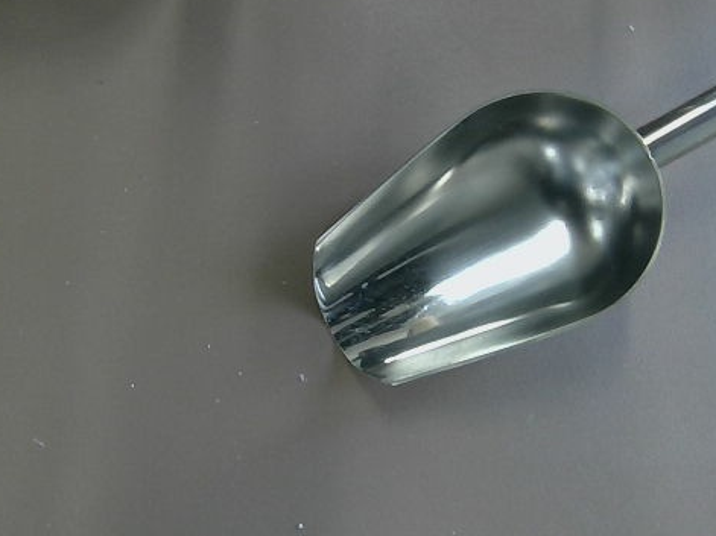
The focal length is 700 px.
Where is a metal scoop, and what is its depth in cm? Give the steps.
Pixel: (517, 227)
Edges: (557, 95), (632, 284)
Apparent size = sqrt((632 - 557)^2 + (284 - 95)^2) = 203 px
Real size ≈ 8.2 cm
Depth = focal length * real size / apparent size = 700 * 8.2 / 203 = 28.3 cm
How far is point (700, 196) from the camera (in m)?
0.32
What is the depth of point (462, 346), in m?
0.29
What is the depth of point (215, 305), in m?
0.32
